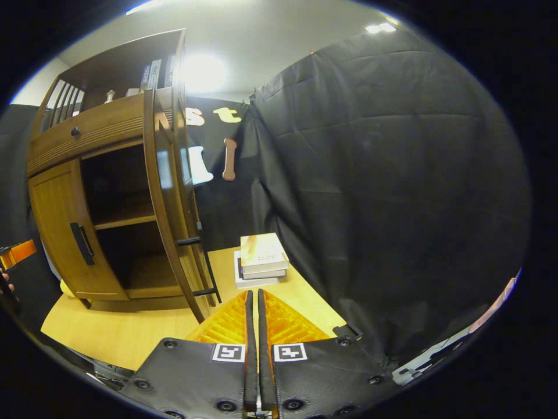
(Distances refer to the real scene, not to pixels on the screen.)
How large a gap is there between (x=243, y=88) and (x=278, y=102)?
0.630m

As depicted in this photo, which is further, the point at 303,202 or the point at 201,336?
the point at 303,202

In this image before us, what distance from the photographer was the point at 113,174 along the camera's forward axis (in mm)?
483

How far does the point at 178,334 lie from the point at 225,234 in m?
0.678

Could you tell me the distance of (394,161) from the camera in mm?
574

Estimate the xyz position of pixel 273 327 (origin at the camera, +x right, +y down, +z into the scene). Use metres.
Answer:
(-0.001, 0.073, 0.082)

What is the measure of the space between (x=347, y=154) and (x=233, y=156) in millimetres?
728

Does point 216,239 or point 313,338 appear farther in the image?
point 216,239

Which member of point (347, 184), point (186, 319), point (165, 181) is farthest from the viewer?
point (347, 184)

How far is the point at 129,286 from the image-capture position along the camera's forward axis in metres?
0.410

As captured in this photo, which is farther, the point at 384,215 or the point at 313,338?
the point at 384,215

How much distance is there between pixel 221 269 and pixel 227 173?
2.113 ft

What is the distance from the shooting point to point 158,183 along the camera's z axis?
5.55 inches

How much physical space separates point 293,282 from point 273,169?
2.748 ft

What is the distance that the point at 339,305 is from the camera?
89.9cm

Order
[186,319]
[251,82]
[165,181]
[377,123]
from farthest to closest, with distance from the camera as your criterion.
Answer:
[251,82]
[377,123]
[186,319]
[165,181]

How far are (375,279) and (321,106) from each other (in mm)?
959

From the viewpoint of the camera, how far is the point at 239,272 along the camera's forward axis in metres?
0.646

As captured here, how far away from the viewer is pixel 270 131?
118.9cm

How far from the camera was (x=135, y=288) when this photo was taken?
0.412 metres

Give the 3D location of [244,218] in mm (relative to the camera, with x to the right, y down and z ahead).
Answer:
(-213, 63, 1134)

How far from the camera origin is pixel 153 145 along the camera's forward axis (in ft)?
0.427

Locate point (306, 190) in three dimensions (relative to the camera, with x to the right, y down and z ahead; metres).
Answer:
(0.149, -0.120, 1.002)
